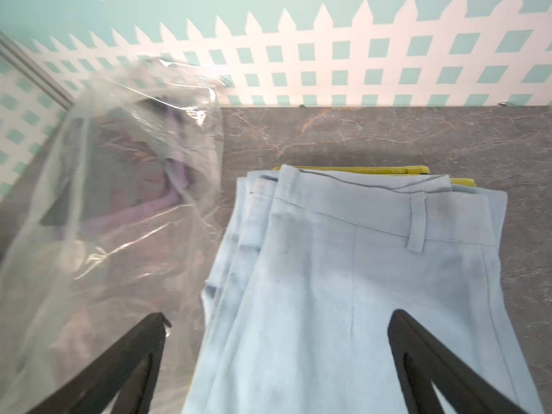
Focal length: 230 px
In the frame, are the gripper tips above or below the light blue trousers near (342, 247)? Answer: below
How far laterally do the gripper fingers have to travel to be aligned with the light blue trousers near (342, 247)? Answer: right by 0.062 m
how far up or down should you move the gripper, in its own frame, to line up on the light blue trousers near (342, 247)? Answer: down by 0.050 m
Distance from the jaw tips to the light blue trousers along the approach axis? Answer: 0.119 m
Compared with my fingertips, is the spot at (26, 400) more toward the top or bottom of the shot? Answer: bottom
